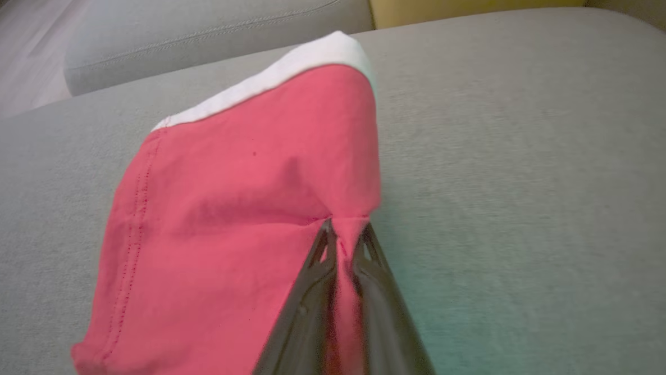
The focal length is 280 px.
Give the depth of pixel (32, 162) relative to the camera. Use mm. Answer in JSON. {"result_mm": 287}
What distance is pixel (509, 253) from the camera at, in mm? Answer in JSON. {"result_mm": 160}
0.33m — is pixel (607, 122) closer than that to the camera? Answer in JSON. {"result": true}
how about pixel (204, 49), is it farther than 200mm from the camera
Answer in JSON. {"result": true}
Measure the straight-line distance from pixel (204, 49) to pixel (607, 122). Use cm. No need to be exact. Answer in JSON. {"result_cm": 52}
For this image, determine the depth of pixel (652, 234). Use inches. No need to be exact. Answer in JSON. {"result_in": 6}
